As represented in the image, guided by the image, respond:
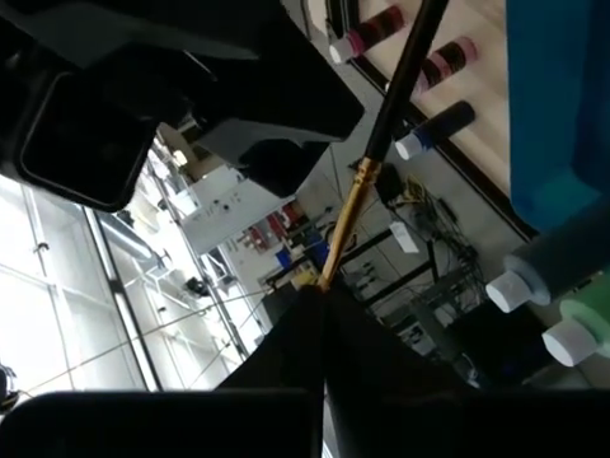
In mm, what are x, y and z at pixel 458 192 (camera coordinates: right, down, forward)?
(984, -233, 2714)

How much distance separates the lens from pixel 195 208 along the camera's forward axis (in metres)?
5.339

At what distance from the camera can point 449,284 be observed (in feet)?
10.677

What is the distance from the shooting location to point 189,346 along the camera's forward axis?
436.0cm

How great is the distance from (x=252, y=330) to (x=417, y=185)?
8.959 ft

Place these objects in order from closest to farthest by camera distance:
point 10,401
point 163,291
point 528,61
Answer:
point 528,61 → point 10,401 → point 163,291

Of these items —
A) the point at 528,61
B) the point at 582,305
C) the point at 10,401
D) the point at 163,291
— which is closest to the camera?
the point at 582,305

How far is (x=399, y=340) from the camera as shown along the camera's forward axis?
7.6cm

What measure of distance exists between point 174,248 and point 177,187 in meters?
0.864

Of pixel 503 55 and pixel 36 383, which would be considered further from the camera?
pixel 36 383

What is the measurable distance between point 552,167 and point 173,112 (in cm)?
40.1

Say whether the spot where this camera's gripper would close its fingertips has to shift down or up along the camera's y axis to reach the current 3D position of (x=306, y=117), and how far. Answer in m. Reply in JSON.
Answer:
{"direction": "up", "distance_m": 0.053}

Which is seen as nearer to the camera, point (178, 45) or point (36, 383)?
point (178, 45)

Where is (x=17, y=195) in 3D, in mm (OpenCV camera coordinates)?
(-2602, -304, 3551)

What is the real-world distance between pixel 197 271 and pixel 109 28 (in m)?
5.173

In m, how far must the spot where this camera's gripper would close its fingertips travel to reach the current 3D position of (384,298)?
3.636

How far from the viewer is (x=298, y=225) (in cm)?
533.1

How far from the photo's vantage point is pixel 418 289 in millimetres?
3689

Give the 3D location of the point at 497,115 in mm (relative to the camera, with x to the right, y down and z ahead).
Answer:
(222, -132, 487)

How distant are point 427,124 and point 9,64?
0.468 m

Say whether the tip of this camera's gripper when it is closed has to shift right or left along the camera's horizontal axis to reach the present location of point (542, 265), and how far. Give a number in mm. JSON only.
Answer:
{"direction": "right", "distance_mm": 181}

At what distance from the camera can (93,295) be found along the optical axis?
12.063 ft

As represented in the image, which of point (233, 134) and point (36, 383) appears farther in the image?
point (36, 383)

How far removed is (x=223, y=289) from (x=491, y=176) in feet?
15.395

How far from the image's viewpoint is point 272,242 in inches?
206.84

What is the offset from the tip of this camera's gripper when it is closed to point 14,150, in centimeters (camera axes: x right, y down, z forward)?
(-10.6, -4.8, 2.8)

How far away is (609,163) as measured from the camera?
387 millimetres
